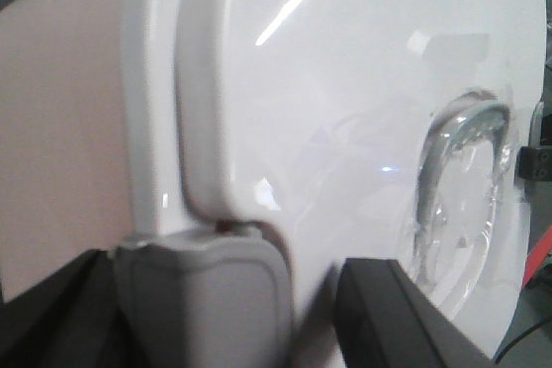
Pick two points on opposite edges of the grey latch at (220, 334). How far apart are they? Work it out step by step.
Actual span: about 3.2 cm
Edge pixels: (141, 347), (293, 324)
Apparent span = sqrt((293 - 141)^2 + (347 - 324)^2) = 154 px
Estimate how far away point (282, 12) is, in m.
0.09
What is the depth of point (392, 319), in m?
0.09
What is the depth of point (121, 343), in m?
0.09
